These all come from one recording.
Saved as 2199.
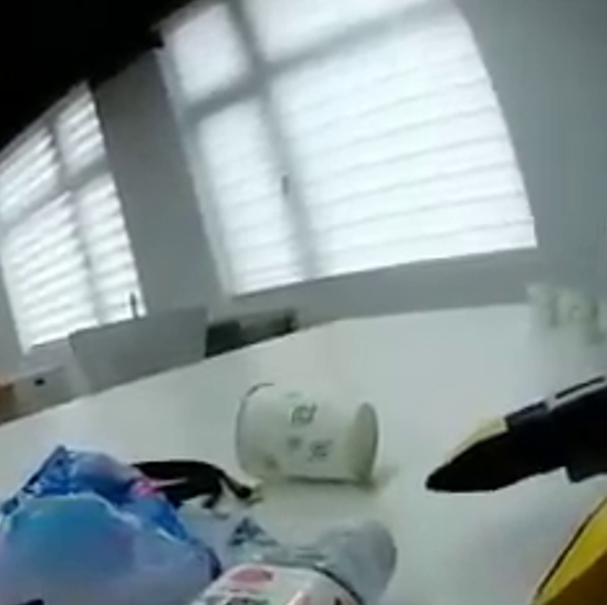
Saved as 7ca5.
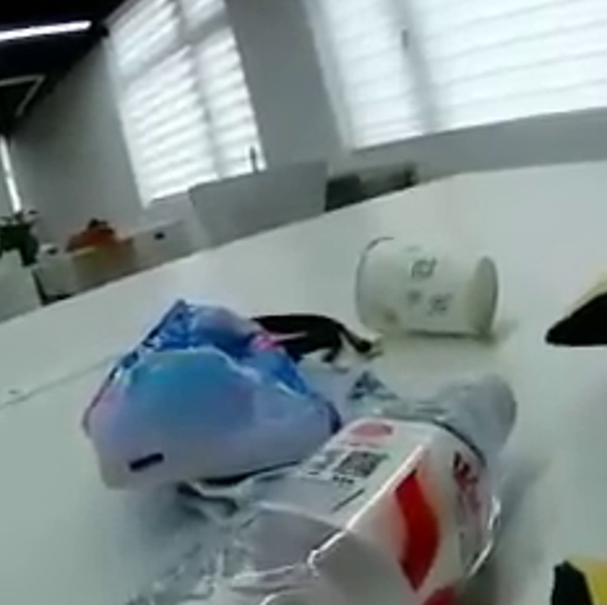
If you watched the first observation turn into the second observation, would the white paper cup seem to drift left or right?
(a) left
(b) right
b
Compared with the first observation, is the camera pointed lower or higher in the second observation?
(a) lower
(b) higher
a
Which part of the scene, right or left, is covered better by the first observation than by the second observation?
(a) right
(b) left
a
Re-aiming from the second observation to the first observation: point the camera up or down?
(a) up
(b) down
a
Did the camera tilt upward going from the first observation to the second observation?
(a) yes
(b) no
b
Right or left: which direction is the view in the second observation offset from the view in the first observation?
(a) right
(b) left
b
